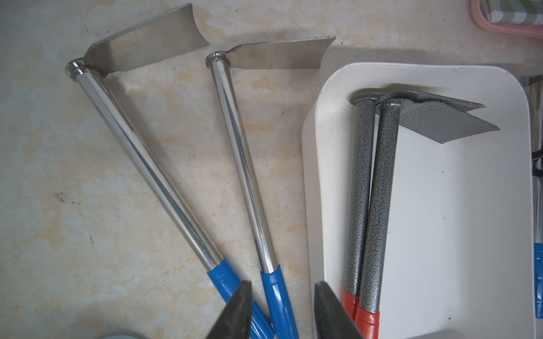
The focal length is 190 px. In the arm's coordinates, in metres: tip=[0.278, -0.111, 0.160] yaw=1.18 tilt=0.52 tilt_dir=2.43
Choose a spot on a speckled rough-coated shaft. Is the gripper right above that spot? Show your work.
Speckled rough-coated shaft: at (389, 107)
Spot straight below the gripper: (255, 223)
Offset right in the picture ~ 0.156 m
Offset up in the picture ~ 0.128 m
Picture right, in the arm's axes = (cos(yaw), sin(yaw)) = (cos(1.18), sin(1.18)) = (0.381, 0.925)
Picture up, in the arm's axes = (-sin(yaw), cos(yaw)) = (-0.925, 0.381)
Move = offset right * picture right + offset up * picture up = 0.156 * (0.381, 0.925) + 0.128 * (-0.925, 0.381) = (-0.059, 0.193) m
Target = tip + move = (0.278, -0.111) + (-0.059, 0.193) = (0.219, 0.082) m
Distance to move = sqrt((-0.059)**2 + 0.193**2) = 0.202 m
Lined up (within 0.02 m)? 0.202 >= 0.02, so no
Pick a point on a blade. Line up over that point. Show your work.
Blade: at (165, 37)
Spot straight below the gripper: (255, 223)
Offset right in the picture ~ -0.094 m
Offset up in the picture ~ 0.186 m
Picture right, in the arm's axes = (cos(yaw), sin(yaw)) = (cos(1.18), sin(1.18)) = (0.381, 0.925)
Picture up, in the arm's axes = (-sin(yaw), cos(yaw)) = (-0.925, 0.381)
Move = offset right * picture right + offset up * picture up = -0.094 * (0.381, 0.925) + 0.186 * (-0.925, 0.381) = (-0.208, -0.016) m
Target = tip + move = (0.278, -0.111) + (-0.208, -0.016) = (0.070, -0.127) m
Distance to move = sqrt((-0.208)**2 + (-0.016)**2) = 0.209 m
Lined up already (within 0.02 m)? 0.209 >= 0.02, so no
